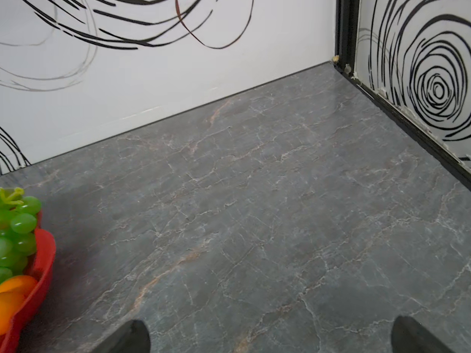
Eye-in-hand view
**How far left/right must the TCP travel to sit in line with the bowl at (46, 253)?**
Left: 221mm

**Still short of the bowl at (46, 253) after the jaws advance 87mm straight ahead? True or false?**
True

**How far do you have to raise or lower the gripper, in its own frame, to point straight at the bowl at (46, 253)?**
Down: 79mm

